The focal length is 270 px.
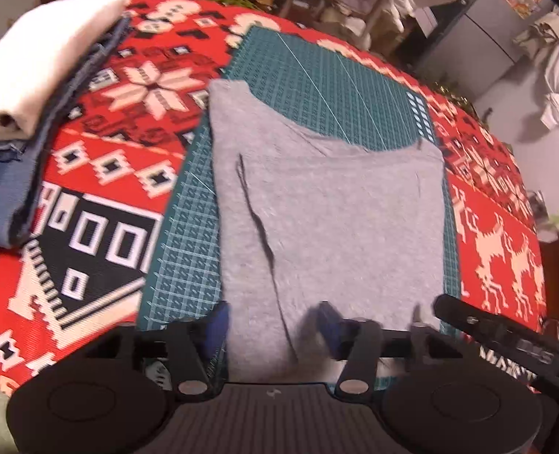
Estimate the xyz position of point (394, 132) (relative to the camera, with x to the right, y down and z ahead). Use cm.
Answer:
(14.4, -12.0, 30.7)

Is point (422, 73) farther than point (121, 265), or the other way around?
point (422, 73)

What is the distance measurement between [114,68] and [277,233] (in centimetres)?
26.1

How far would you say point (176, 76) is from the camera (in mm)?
241

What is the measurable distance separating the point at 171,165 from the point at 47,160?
0.400 ft

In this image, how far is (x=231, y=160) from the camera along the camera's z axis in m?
0.20

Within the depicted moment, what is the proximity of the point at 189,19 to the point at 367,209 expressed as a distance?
35.3 centimetres

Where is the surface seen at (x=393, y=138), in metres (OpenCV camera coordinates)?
(0.139, -0.109, 0.301)

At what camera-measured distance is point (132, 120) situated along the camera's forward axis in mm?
207

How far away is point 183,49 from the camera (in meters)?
0.26

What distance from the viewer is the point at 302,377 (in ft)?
0.52

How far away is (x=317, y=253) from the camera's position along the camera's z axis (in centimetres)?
19.0

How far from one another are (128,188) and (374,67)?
39.7cm

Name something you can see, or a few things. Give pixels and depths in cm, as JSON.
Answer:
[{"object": "grey knitted garment", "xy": [326, 215], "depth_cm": 20.4}, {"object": "green cutting mat", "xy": [334, 87], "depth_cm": 30.5}]

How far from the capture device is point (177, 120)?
8.71 inches

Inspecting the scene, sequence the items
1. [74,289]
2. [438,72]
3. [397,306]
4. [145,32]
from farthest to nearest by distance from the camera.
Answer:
[438,72] → [145,32] → [397,306] → [74,289]

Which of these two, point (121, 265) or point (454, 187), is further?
point (454, 187)

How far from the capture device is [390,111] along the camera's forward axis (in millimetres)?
325
